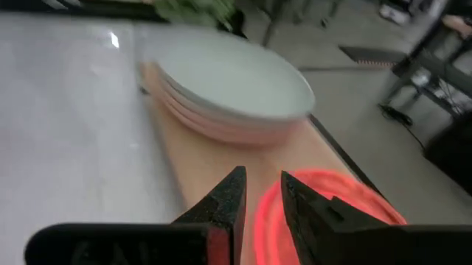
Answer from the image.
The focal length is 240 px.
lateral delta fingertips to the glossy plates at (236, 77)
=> left: 12 millimetres
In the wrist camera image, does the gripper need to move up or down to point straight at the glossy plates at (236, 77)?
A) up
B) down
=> A) up
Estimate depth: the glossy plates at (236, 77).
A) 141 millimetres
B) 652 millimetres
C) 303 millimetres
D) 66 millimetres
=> C) 303 millimetres
